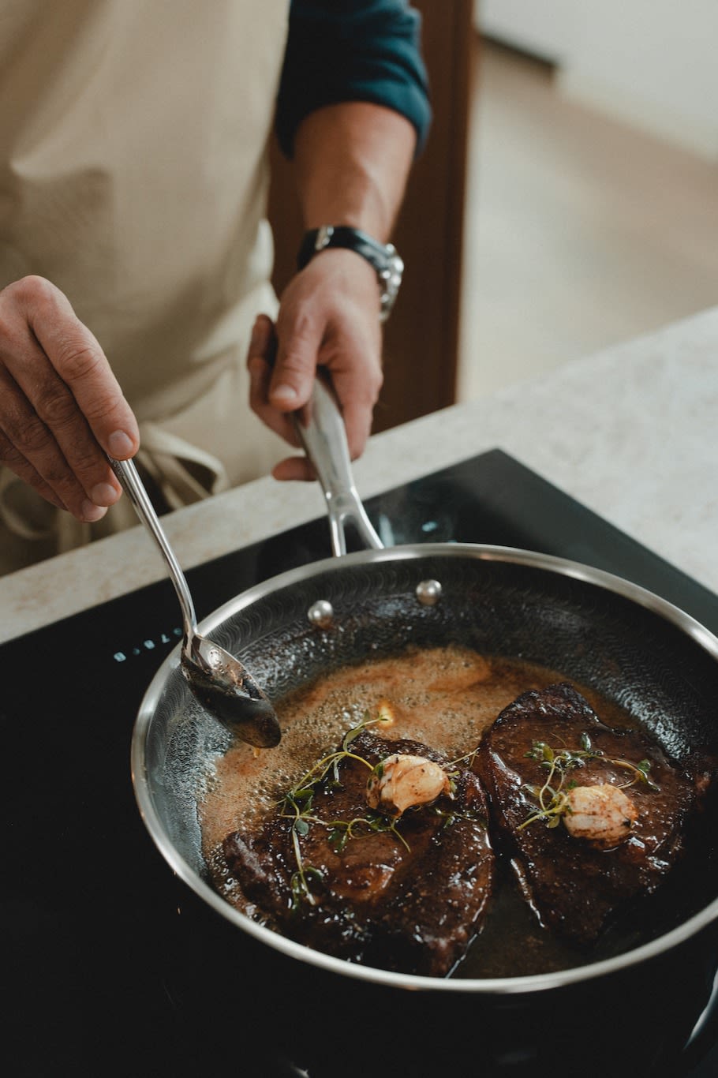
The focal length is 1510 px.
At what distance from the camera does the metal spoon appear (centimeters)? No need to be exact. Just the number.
70
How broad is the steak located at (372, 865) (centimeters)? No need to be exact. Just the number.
11
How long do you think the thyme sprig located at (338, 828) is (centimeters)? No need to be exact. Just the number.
9
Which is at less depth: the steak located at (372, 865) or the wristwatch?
steak
